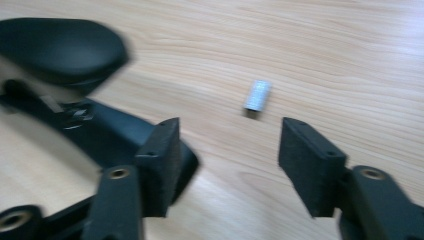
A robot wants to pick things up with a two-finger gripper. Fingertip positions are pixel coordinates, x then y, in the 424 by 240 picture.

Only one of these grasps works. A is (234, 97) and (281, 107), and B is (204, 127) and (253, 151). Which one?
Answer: A

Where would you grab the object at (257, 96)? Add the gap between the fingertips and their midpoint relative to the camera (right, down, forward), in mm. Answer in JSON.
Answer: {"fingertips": [[238, 96], [277, 105]], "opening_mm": 34, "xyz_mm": [39, -16, 187]}

